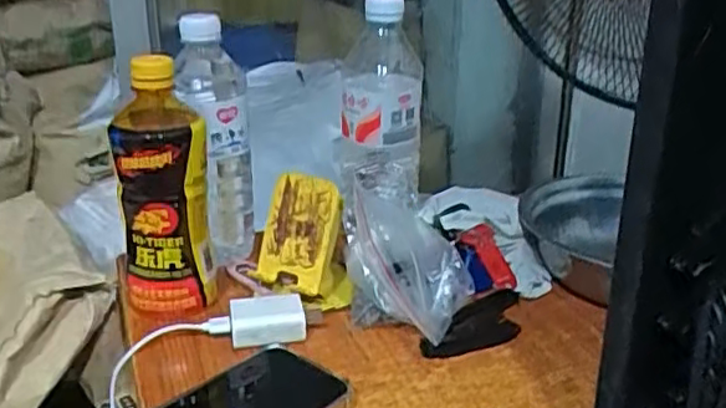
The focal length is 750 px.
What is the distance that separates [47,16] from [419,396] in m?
1.514

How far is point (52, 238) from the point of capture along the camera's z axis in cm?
74.8

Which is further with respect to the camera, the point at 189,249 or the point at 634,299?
the point at 189,249

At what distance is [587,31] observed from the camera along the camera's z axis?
4.714 ft

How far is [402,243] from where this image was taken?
23.42 inches

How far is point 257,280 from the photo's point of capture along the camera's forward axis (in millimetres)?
601

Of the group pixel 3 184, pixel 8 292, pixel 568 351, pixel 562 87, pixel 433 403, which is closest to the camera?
pixel 433 403

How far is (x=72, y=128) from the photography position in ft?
4.276

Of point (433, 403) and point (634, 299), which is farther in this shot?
point (433, 403)

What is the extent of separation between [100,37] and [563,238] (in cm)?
145.2

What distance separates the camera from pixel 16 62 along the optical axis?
5.874 ft

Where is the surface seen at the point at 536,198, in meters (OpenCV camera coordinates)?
(0.153, -0.005, 0.658)

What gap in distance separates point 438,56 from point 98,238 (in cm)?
99.4

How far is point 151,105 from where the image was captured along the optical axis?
1.790ft

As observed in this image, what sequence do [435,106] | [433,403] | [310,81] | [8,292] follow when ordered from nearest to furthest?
[433,403] < [8,292] < [310,81] < [435,106]

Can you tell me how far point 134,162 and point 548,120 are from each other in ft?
3.797

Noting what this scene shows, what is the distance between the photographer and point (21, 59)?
1762 millimetres

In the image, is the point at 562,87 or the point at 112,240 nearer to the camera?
the point at 112,240

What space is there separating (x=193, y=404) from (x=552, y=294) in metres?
0.309

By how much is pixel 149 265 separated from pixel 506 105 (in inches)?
49.83

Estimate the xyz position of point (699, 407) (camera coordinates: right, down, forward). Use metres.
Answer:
(0.161, 0.098, 0.358)

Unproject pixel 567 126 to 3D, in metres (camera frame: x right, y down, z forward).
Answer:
(0.418, -0.159, 1.527)

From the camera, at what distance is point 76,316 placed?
2.278 ft
